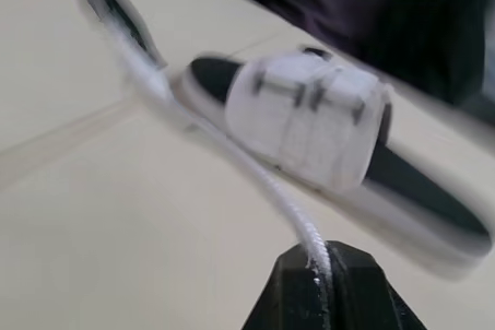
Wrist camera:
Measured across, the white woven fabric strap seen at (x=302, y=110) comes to 0.104m.
